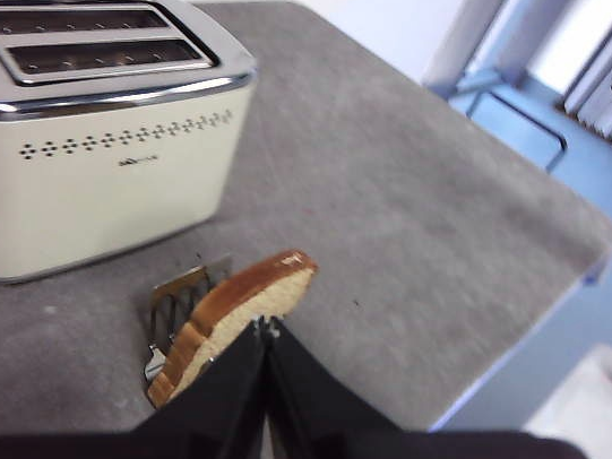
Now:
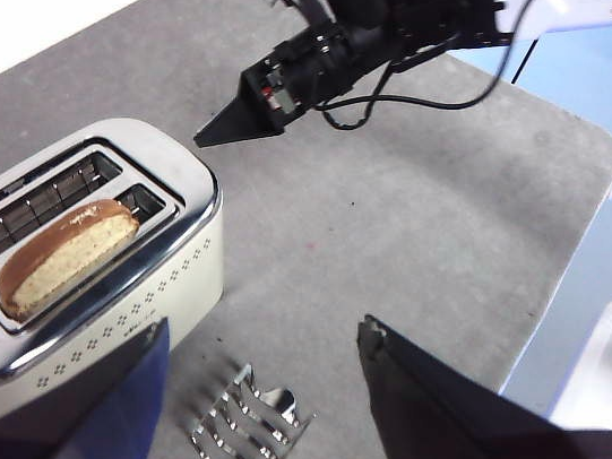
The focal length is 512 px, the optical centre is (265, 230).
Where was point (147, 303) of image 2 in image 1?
[153, 138]
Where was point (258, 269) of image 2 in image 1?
[254, 213]
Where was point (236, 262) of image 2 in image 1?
[234, 201]
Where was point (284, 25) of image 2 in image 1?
[328, 58]
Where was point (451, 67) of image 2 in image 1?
[471, 129]
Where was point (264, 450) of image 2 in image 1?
hidden
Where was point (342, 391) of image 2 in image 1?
[312, 333]
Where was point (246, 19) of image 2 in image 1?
[294, 42]
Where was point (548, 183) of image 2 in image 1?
[547, 235]
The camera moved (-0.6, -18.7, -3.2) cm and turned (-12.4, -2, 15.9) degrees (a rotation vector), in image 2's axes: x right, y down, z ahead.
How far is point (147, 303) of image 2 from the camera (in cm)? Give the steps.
In image 1: (153, 138)
Lens distortion: small
Without the rotation = (153, 138) rotated by (12.4, 2, -15.9) degrees = (128, 54)
Shift in y = 54 − 303 = -249 px
Pixels from centre = 54 − 230 = -176 px
Depth = (focal length × move down − pixels from centre × move ahead) ÷ shift = (512 × (-18.7) − (-176) × (-3.2)) ÷ (-249) = (-9574.4 − 563.2) ÷ (-249) = -10137.6 ÷ (-249) = 40.7 cm
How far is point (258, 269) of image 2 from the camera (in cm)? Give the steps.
In image 1: (254, 213)
Lens distortion: small
Without the rotation = (254, 213) rotated by (12.4, 2, -15.9) degrees = (252, 102)
Shift in y = 102 − 269 = -167 px
Pixels from centre = 102 − 230 = -128 px
Depth = (focal length × move down − pixels from centre × move ahead) ÷ shift = (512 × (-18.7) − (-128) × (-3.2)) ÷ (-167) = (-9574.4 − 409.6) ÷ (-167) = -9984 ÷ (-167) = 59.8 cm
